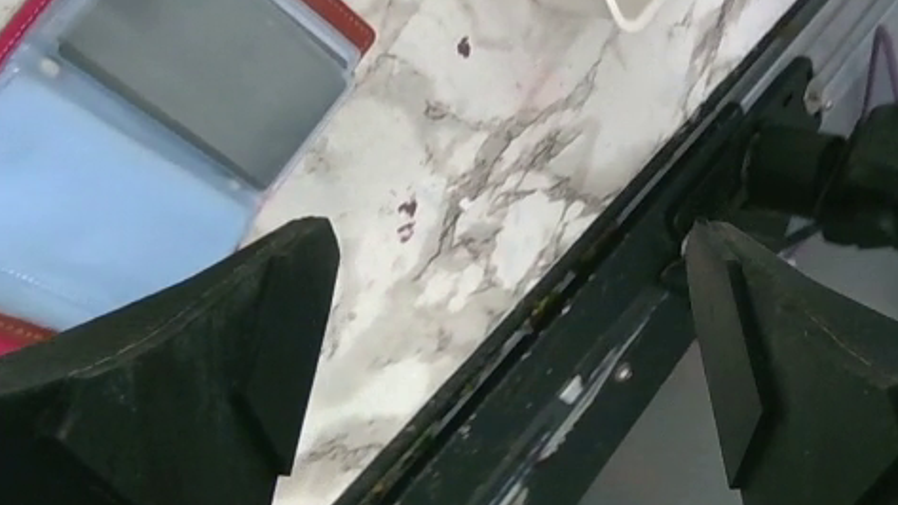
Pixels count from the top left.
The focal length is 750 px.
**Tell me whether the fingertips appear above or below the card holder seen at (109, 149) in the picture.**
Below.

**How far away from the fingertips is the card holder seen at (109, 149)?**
0.165 m.

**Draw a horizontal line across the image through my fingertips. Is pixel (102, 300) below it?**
Yes.

